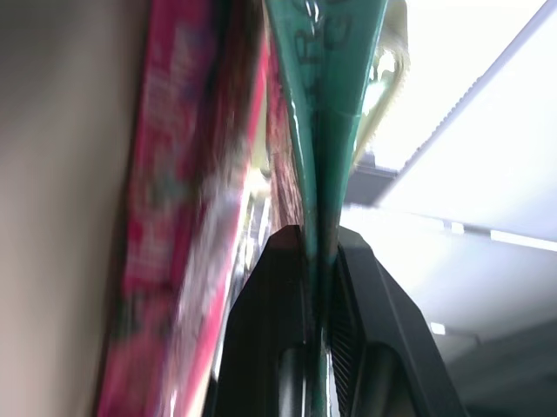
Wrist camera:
Question: From the camera, how far is the spot at 354,88?
Options: 2.8 cm | 1.8 cm | 6.5 cm | 4.2 cm
Answer: 6.5 cm

Question: I'd like the distance from the camera to the spot at 318,190.
Options: 7.0 cm | 4.2 cm
Answer: 7.0 cm

Question: From where this photo was taken, how far away is the spot at 332,90?
Options: 11.2 cm | 4.0 cm | 6.7 cm | 18.8 cm
Answer: 6.7 cm

Question: Where along the depth axis is the spot at 370,25, counting from the camera?
Options: 3.1 cm | 6.5 cm | 1.5 cm
Answer: 6.5 cm

Question: Quick one: depth of the spot at 406,312?
Options: 12.7 cm | 6.4 cm | 3.2 cm | 25.3 cm
Answer: 6.4 cm

Question: What distance is there between the spot at 318,190 and the spot at 406,312?
Answer: 2.9 cm.

Question: the depth at the spot at 401,295?
Options: 3.7 cm | 1.1 cm | 2.1 cm | 6.7 cm
Answer: 6.7 cm

